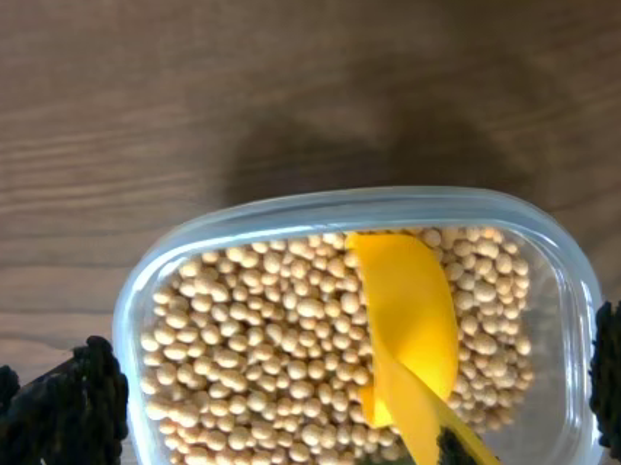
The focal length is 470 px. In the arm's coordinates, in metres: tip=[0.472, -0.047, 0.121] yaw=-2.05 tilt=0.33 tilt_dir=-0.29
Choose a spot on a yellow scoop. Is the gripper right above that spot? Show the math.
Yellow scoop: at (409, 301)
Going straight down, the gripper lands at: (356, 281)
Gap right in the image ≈ 0.018 m
Gap up in the image ≈ -0.004 m
Image right, in the arm's axes = (cos(yaw), sin(yaw)) = (cos(-2.05), sin(-2.05)) = (-0.461, -0.887)
Image up, in the arm's axes = (-sin(yaw), cos(yaw)) = (0.887, -0.461)
Move = gap right × image right + gap up × image up = 0.018 × (-0.461, -0.887) + (-0.004) × (0.887, -0.461) = (-0.012, -0.014) m
Target = tip + move = (0.472, -0.047) + (-0.012, -0.014) = (0.460, -0.061) m
Length of the move = √((-0.012)² + (-0.014)²) = 0.018 m
Lined up (within 0.02 m)? 0.018 < 0.02, so yes
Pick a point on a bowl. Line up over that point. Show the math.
Bowl: at (551, 436)
Going straight down, the gripper lands at: (356, 281)
Gap right in the image ≈ 0.070 m
Gap up in the image ≈ -0.054 m
Image right, in the arm's axes = (cos(yaw), sin(yaw)) = (cos(-2.05), sin(-2.05)) = (-0.461, -0.887)
Image up, in the arm's axes = (-sin(yaw), cos(yaw)) = (0.887, -0.461)
Move = gap right × image right + gap up × image up = 0.070 × (-0.461, -0.887) + (-0.054) × (0.887, -0.461) = (-0.080, -0.037) m
Target = tip + move = (0.472, -0.047) + (-0.080, -0.037) = (0.392, -0.084) m
Length of the move = √((-0.080)² + (-0.037)²) = 0.088 m
Lined up before moving (within 0.02 m)? 0.088 ≥ 0.02, so no
